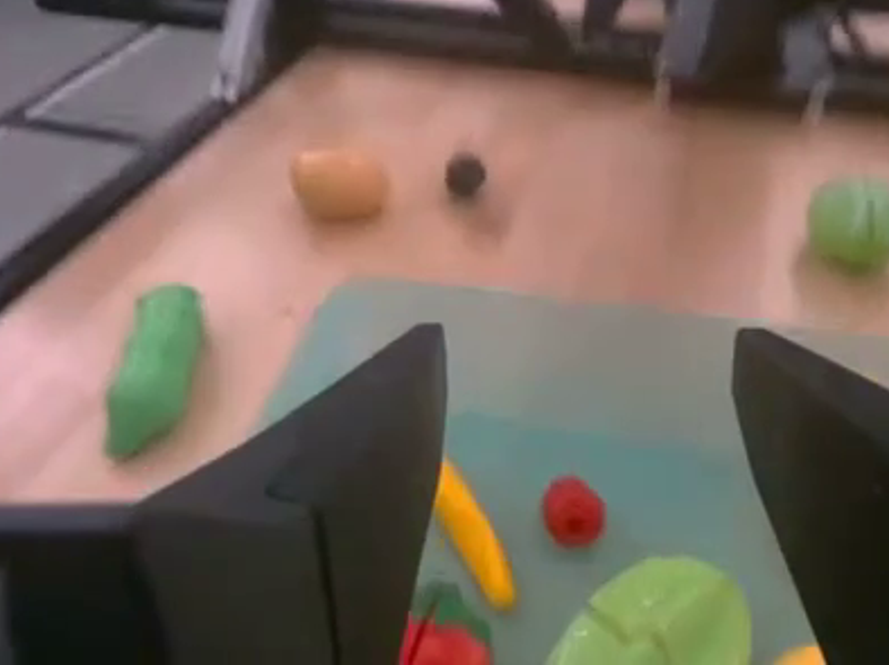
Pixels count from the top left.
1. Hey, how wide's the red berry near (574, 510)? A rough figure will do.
Around 1 in.
